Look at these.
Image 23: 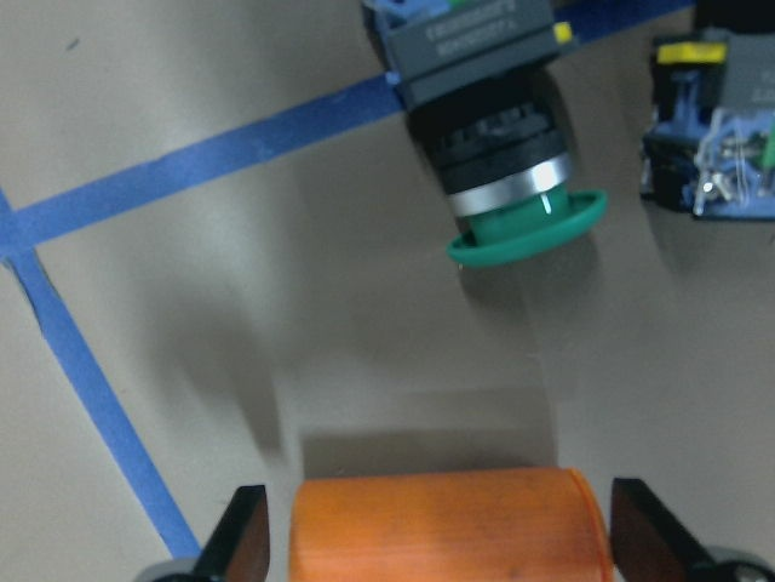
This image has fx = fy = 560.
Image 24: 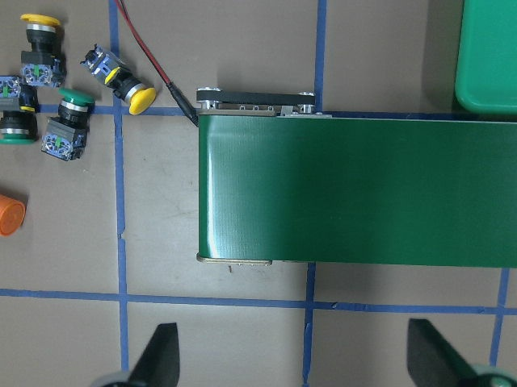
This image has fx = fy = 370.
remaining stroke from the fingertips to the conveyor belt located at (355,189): 224 mm
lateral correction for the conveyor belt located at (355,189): right by 82 mm
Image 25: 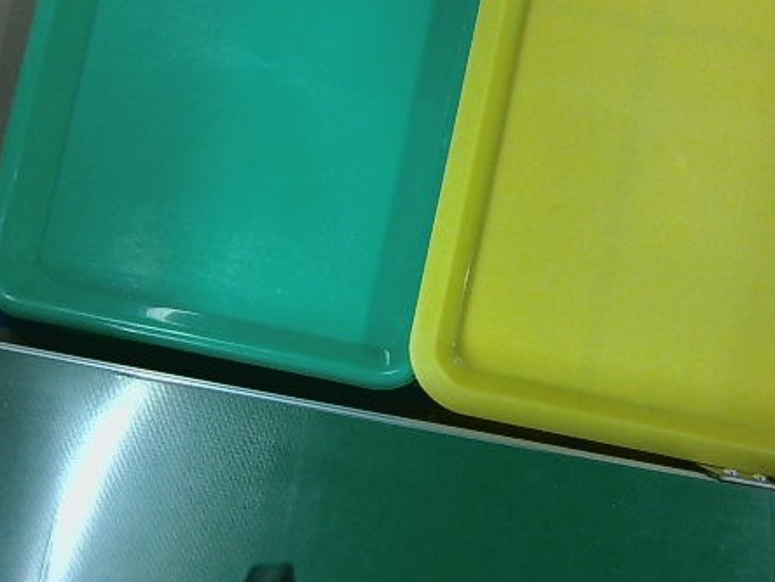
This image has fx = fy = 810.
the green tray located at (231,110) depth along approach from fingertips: 321 mm
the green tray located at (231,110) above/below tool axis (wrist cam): up by 123 mm
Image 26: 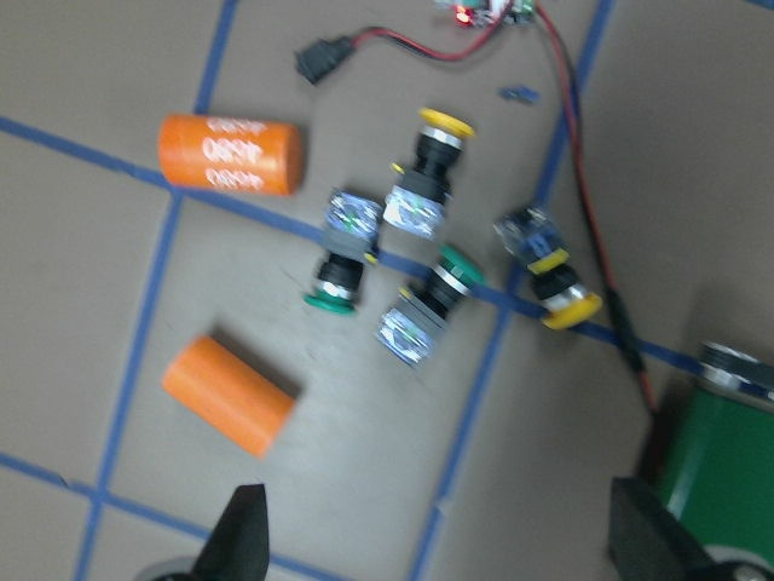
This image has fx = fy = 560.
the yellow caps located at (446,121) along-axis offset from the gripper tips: 223 mm
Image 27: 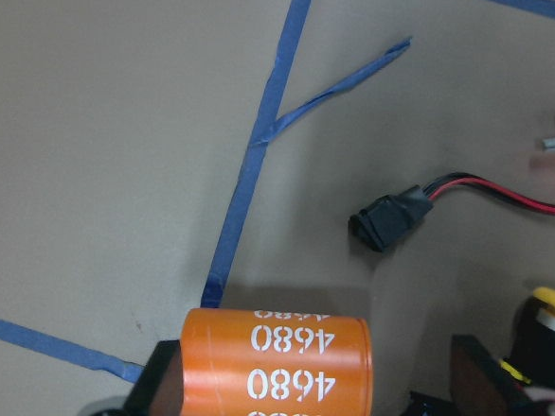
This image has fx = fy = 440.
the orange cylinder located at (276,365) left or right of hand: left
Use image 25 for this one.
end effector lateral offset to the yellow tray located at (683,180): right by 107 mm
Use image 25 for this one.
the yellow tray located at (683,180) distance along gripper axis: 322 mm
